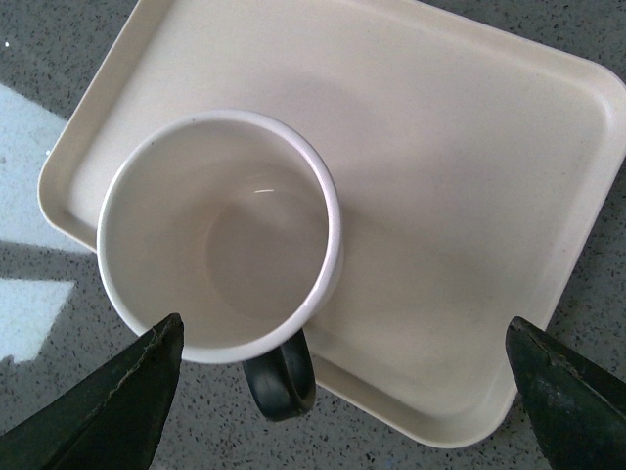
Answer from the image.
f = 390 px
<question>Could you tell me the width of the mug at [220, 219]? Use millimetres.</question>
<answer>I'd say 93 mm.</answer>
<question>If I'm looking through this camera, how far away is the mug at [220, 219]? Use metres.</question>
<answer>0.232 m or so.</answer>
